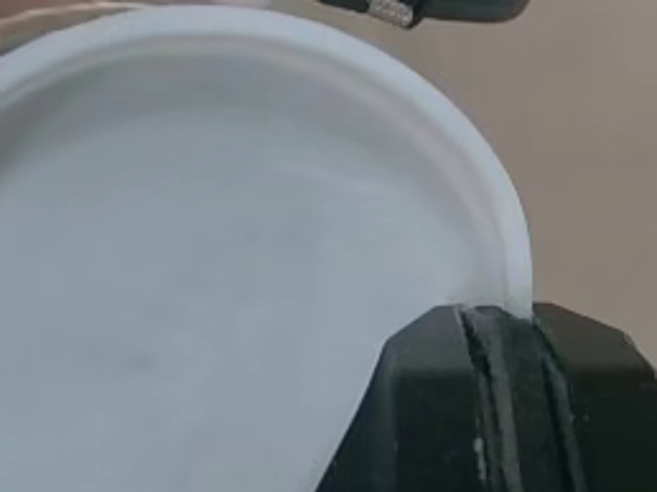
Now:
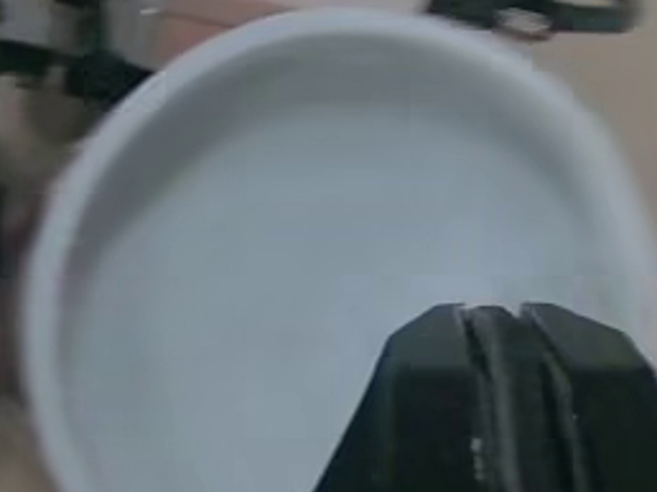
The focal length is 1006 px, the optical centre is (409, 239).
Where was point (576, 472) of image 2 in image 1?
on the gripper
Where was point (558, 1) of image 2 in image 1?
out of view
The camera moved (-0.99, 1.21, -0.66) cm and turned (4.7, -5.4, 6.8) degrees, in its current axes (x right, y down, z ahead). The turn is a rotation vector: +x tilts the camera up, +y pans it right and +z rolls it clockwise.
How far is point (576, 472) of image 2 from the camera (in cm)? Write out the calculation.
Same point in image 1: it moves with the camera, so can't triangulate
Depth ≈ 6.6 cm
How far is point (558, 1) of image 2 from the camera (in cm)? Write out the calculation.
Same point in image 1: out of view, so can't triangulate
Depth ≈ 19.0 cm
